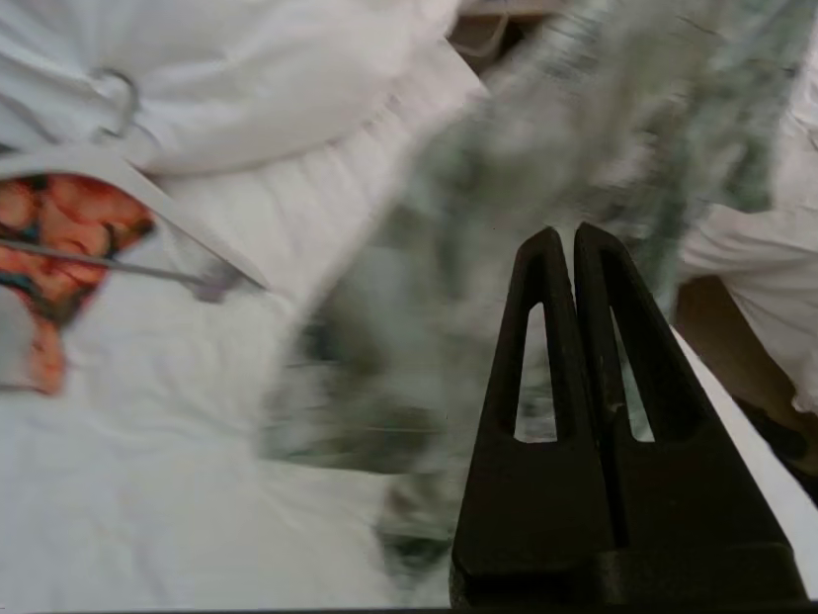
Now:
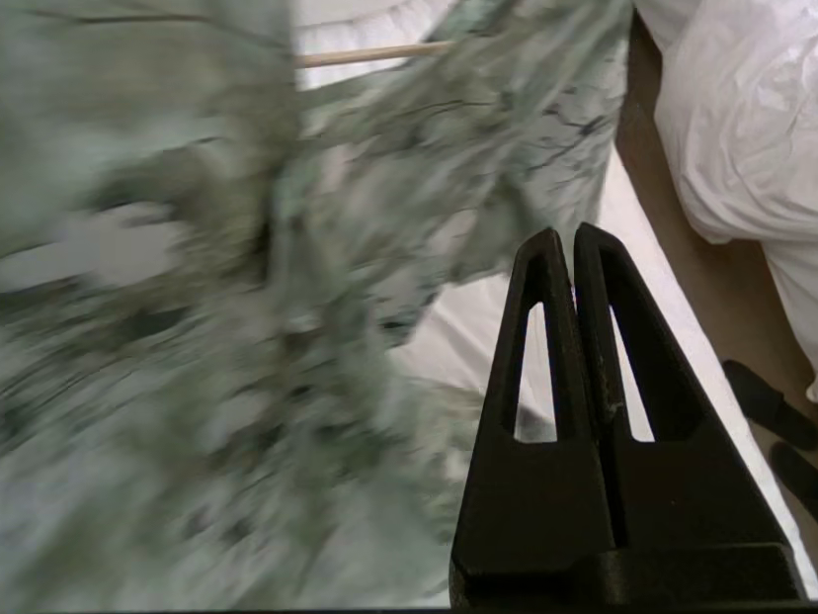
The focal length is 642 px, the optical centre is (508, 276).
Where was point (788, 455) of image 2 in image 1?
hidden
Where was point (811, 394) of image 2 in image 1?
[797, 404]
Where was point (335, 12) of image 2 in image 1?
[320, 137]
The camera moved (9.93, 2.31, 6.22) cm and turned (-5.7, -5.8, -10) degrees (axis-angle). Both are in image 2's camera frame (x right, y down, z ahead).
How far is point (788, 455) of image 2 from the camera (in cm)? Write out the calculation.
In image 1: hidden, so can't triangulate
Depth by eye ≈ 136.4 cm
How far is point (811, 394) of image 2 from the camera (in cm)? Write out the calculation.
In image 1: (797, 404)
Lens distortion: small
With the camera's turn undone = (797, 404) rotated by (5.7, 5.8, 10) degrees = (850, 399)
Parallax in x = 850 - 811 = 39 px
Pixels from centre = 850 - 508 = 342 px
Depth = (focal length × move right - pixels from centre × move ahead) / parallax = (642 × 9.93 - 342 × 6.22) / 39 = (6375.06 - 2127.24) / 39 = 4247.82 / 39 = 108.9 cm
